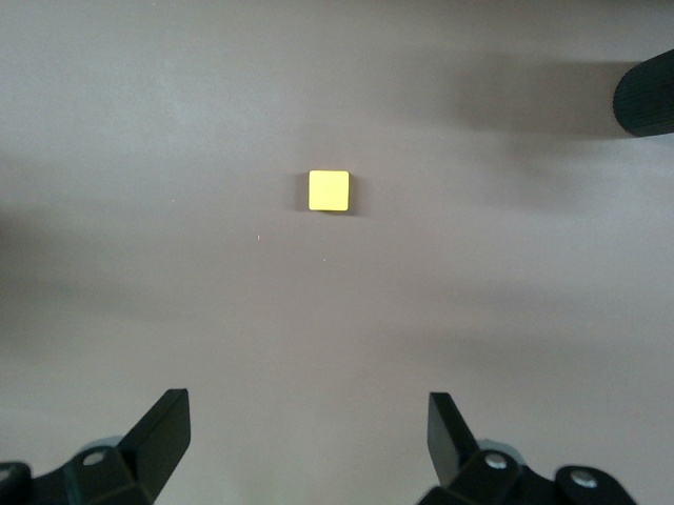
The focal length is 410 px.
In this image, the depth of the yellow block at <329, 189> is roughly 51.3 centimetres.
From the lens, pixel <87, 279> is about 59.6 centimetres away.
The camera sees pixel <131, 139> at a depth of 56.1 centimetres.
The camera's distance to pixel <175, 229> comes out to 58.1 centimetres.
Straight-line distance, the yellow block at <329, 189> to pixel <517, 283>: 30.2 centimetres.
Looking through the camera, pixel <447, 101> is about 54.2 centimetres away.
The depth of pixel <596, 152> is 54.7 centimetres.
